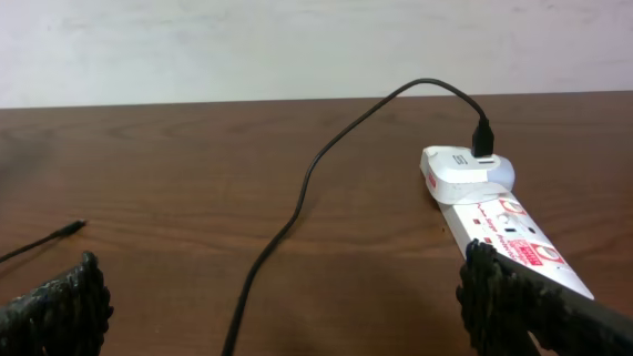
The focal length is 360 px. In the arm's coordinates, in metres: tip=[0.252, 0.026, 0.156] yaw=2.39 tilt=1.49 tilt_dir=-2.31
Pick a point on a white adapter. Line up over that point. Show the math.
White adapter: pixel (469, 181)
Spot straight below the gripper: below the picture
Error right in the picture ≈ 0.159 m
Error up in the picture ≈ 0.196 m
Picture right, in the arm's axes = (cos(yaw), sin(yaw)) = (cos(2.39), sin(2.39)) = (-0.731, 0.683)
Picture up, in the arm's axes = (-sin(yaw), cos(yaw)) = (-0.683, -0.731)
Move = error right × picture right + error up × picture up = 0.159 × (-0.731, 0.683) + 0.196 × (-0.683, -0.731) = (-0.250, -0.035) m
New position = tip + move = (0.252, 0.026) + (-0.250, -0.035) = (0.002, -0.009) m
Distance to move = √((-0.250)² + (-0.035)²) = 0.252 m
Lined up before moving (within 0.02 m)? 0.252 ≥ 0.02, so no
